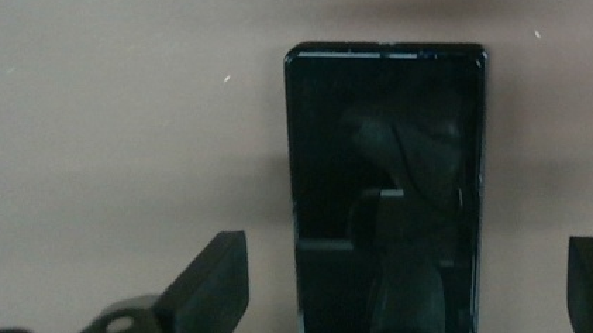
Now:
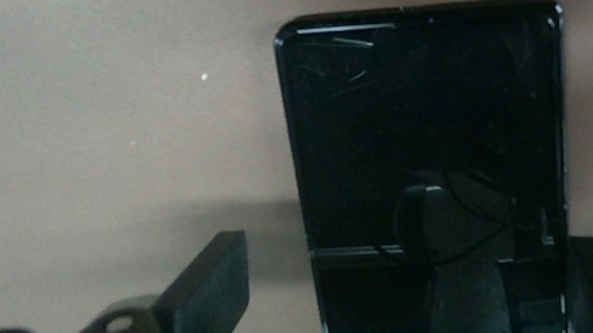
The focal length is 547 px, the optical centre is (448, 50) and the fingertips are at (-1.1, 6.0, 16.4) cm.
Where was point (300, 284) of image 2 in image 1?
[280, 227]
